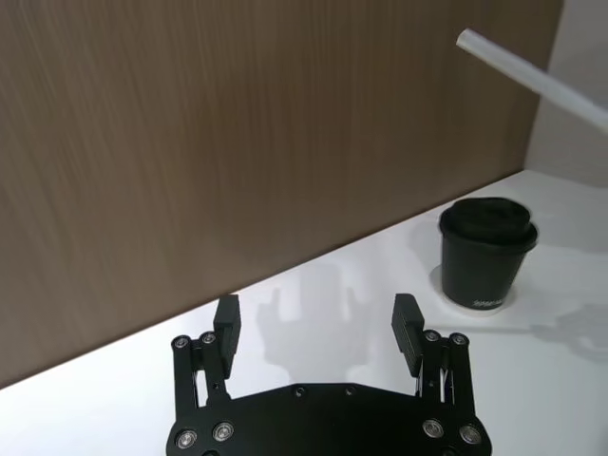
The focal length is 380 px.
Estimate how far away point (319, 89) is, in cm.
39.9
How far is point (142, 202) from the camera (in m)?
0.337
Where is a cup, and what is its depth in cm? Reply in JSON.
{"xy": [484, 252], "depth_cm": 33.4}
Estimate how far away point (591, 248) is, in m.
0.489
